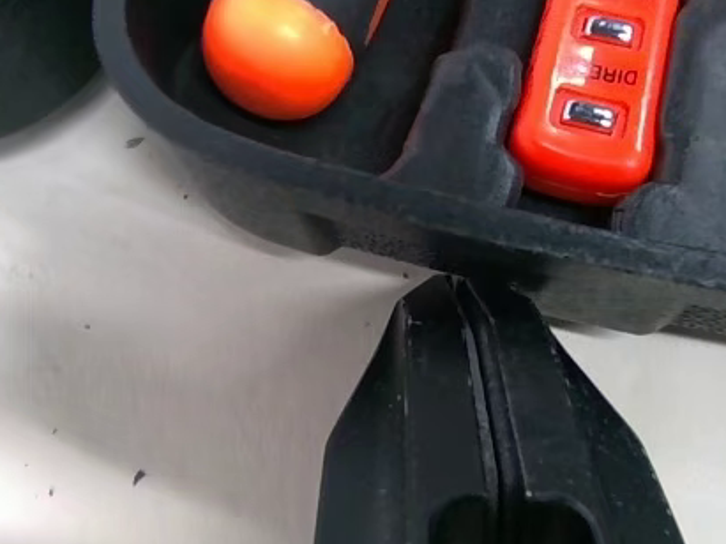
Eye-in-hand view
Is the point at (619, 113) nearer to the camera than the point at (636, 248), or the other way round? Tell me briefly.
The point at (636, 248), I think.

